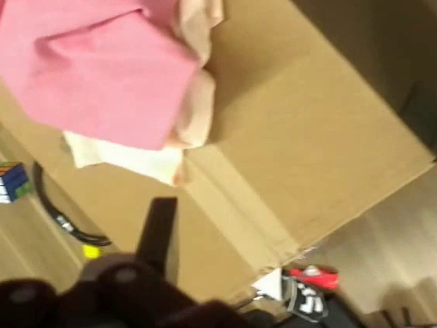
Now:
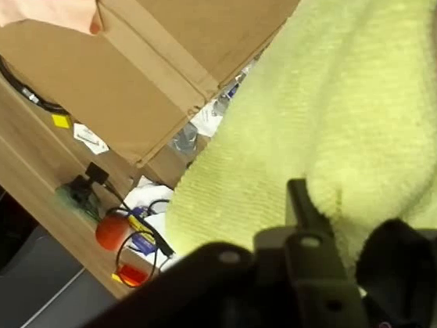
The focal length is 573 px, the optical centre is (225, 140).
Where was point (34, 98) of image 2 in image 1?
[68, 226]
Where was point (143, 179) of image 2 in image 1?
hidden
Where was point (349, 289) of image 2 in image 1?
on the gripper
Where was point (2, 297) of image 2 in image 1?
out of view
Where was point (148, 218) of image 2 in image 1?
out of view
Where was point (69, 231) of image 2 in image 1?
out of view
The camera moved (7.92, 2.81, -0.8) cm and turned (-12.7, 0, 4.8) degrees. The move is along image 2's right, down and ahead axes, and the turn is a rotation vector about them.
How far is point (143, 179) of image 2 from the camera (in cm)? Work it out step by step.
Match in image 1: hidden, so can't triangulate
Depth by eye ≈ 116.5 cm
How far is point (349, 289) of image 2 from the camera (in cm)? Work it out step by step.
Match in image 1: it moves with the camera, so can't triangulate
Depth by eye ≈ 10.3 cm
